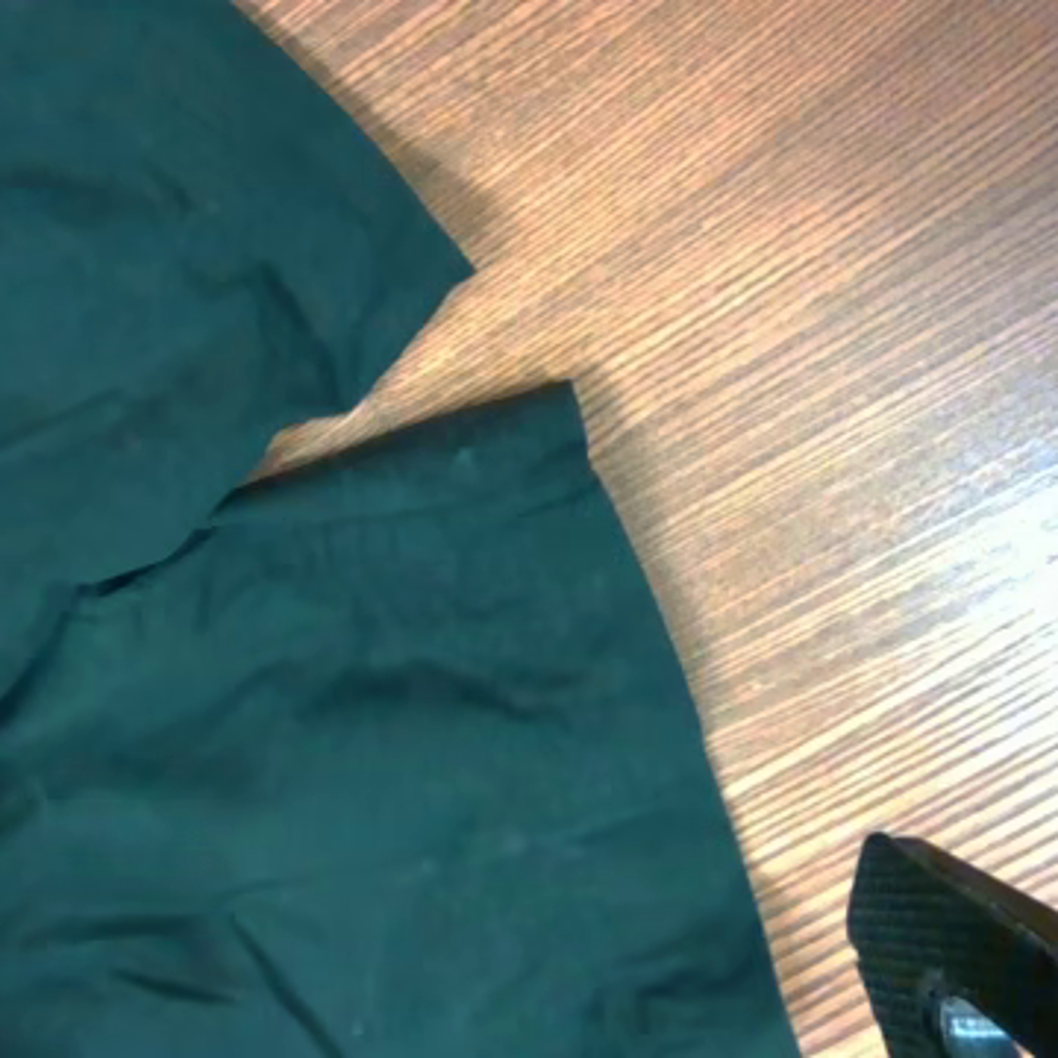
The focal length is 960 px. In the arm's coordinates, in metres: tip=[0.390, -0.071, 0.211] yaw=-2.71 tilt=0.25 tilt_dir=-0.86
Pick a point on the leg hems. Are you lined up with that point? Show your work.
Leg hems: at (512, 448)
Going straight down, the gripper lands at: (465, 511)
Offset right in the picture ≈ 0.015 m
Offset up in the picture ≈ 0.021 m
Picture right, in the arm's axes = (cos(yaw), sin(yaw)) = (cos(-2.71), sin(-2.71)) = (-0.908, -0.418)
Picture up, in the arm's axes = (-sin(yaw), cos(yaw)) = (0.418, -0.908)
Move = offset right * picture right + offset up * picture up = 0.015 * (-0.908, -0.418) + 0.021 * (0.418, -0.908) = (-0.005, -0.025) m
Target = tip + move = (0.390, -0.071) + (-0.005, -0.025) = (0.385, -0.096) m
Length of the move = sqrt((-0.005)^2 + (-0.025)^2) = 0.025 m
Lined up (within 0.02 m)? 0.025 >= 0.02, so no
